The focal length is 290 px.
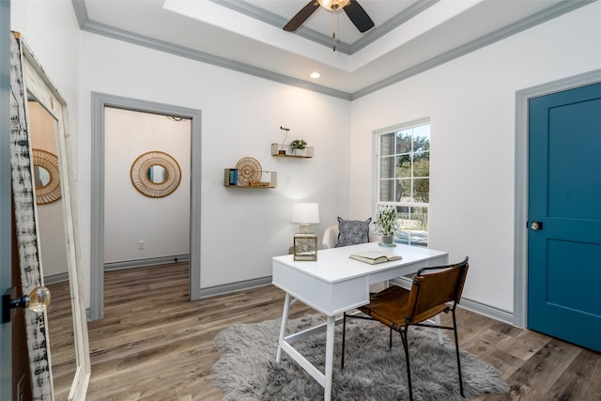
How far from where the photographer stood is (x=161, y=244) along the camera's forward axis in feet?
16.3

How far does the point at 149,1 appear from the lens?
2428 millimetres

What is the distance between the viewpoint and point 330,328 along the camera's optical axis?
1.62 metres

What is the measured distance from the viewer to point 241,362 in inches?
81.3

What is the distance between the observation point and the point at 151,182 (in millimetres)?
4863

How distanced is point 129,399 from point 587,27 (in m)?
4.18

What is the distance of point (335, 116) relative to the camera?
14.4 ft

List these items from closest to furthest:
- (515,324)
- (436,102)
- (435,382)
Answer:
(435,382), (515,324), (436,102)

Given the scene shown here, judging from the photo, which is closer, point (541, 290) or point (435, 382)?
point (435, 382)

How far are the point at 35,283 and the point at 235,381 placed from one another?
4.26ft

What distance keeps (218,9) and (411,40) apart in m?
1.94

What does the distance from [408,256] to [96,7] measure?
3301 mm

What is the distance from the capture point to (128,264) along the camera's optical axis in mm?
4641

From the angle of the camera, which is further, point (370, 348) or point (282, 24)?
point (282, 24)

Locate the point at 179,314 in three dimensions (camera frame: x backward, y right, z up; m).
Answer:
(-2.91, -1.21, -1.14)

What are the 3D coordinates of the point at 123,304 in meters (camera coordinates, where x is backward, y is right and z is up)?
(-3.13, -1.91, -1.13)

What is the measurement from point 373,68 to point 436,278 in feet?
9.40

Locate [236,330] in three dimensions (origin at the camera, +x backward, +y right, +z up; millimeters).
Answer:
(-2535, -563, -1134)

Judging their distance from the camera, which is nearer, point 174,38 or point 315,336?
point 315,336

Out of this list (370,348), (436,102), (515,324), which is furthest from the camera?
(436,102)

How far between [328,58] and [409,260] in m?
2.63

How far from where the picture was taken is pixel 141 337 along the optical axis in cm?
244

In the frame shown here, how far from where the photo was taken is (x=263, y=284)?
3764 mm
